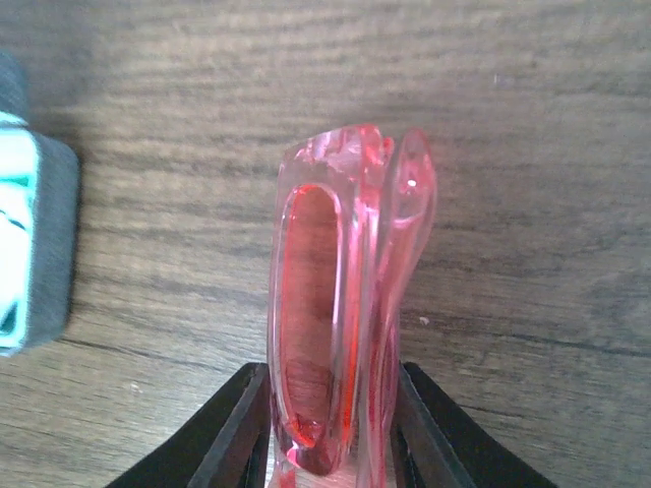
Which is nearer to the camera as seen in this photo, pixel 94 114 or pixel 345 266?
pixel 345 266

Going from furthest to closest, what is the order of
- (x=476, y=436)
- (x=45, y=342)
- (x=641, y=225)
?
(x=45, y=342), (x=641, y=225), (x=476, y=436)

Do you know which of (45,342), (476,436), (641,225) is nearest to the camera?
(476,436)

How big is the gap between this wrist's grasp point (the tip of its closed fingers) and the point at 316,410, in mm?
18

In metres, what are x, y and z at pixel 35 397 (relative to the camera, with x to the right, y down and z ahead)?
(-0.097, 0.052, 0.132)

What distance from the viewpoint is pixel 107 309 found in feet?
0.417

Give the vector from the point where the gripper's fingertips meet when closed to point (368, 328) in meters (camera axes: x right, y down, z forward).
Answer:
(0.010, -0.013, 0.006)

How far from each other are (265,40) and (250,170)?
0.128 ft

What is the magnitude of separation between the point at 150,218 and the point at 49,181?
0.098 feet

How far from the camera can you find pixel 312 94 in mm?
114

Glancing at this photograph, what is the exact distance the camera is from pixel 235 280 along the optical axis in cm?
11.8

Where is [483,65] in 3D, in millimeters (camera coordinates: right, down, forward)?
(43, -47, 105)

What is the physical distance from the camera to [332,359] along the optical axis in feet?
0.346

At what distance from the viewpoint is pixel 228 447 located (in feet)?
0.206

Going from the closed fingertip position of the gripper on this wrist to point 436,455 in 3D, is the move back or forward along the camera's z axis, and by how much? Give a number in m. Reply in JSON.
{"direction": "back", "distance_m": 0.032}

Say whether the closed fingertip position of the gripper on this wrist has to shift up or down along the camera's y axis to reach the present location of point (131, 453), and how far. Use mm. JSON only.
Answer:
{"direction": "down", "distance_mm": 32}

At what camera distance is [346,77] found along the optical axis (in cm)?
11.2

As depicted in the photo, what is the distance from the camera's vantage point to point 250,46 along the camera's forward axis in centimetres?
11.8

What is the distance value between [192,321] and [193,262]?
18 millimetres

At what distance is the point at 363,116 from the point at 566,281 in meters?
0.068

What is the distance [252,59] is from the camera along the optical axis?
118 millimetres

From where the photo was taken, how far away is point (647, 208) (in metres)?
0.096

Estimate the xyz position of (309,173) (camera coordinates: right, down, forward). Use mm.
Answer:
(-4, -20, 110)

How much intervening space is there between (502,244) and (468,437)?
0.188ft

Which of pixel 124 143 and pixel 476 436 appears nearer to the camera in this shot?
pixel 476 436

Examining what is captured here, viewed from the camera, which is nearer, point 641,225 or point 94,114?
point 641,225

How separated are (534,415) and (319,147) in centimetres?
9.0
